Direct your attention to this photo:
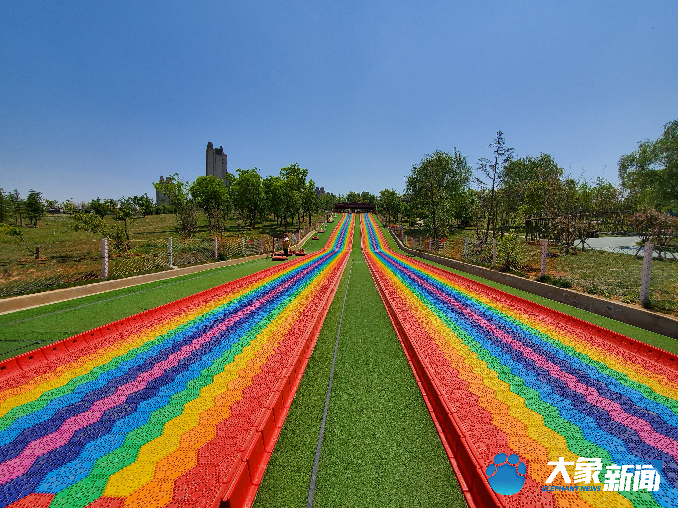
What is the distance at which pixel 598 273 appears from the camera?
7.47 meters

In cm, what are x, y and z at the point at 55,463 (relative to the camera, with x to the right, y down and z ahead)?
(-199, 147, 180)

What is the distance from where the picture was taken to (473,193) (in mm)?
33219

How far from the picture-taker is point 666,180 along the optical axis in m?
20.0

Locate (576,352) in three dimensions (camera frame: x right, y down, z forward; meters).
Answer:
(3.29, 1.36, 3.56)

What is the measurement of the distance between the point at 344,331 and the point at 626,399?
344cm

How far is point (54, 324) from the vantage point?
441 cm

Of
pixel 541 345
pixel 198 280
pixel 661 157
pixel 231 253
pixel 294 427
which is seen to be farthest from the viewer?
pixel 661 157

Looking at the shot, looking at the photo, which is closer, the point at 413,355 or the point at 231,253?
the point at 413,355

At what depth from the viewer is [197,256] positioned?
1203 cm

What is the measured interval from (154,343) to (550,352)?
5668 millimetres

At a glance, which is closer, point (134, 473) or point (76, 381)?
point (134, 473)

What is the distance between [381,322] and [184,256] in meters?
9.61

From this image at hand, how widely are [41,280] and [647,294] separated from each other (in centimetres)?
1294

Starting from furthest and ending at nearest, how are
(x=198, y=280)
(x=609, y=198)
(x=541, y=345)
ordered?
(x=609, y=198) → (x=198, y=280) → (x=541, y=345)

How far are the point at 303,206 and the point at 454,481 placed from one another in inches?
1482

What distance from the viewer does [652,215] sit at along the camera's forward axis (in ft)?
37.6

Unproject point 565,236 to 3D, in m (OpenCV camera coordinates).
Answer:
(11.96, -0.91, 13.59)

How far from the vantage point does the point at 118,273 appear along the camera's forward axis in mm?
7762

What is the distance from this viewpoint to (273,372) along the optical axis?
3086mm

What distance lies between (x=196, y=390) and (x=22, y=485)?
1.20 m

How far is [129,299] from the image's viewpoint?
244 inches

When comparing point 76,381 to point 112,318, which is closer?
point 76,381
